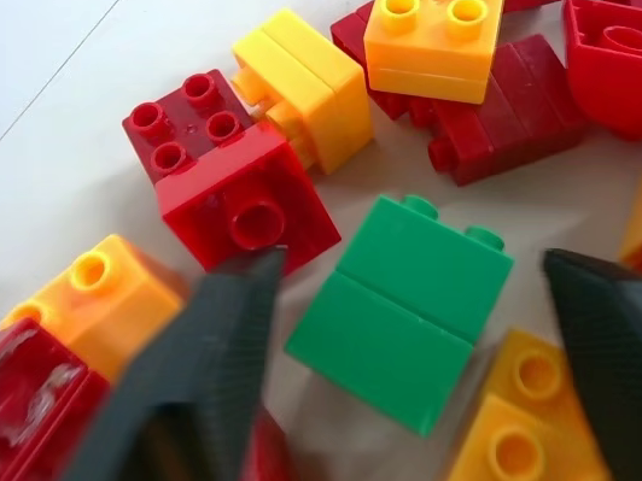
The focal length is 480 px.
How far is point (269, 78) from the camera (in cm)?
11.8
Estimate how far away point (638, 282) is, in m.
0.08
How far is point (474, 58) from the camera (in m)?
0.11
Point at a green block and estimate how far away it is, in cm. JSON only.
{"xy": [402, 294], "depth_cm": 9.3}
